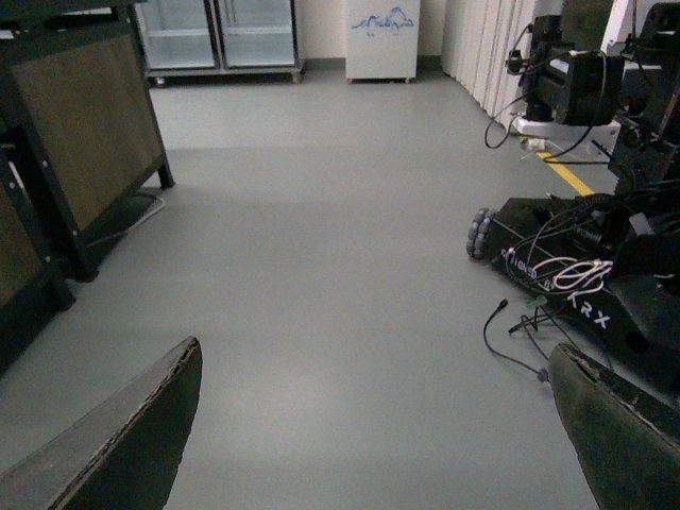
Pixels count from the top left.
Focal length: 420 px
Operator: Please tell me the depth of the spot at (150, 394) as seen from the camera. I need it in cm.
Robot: Approximately 7.7 centimetres
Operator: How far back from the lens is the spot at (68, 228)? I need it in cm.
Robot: Approximately 110.4 centimetres
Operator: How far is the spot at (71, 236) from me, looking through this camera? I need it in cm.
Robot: Approximately 111.3 centimetres
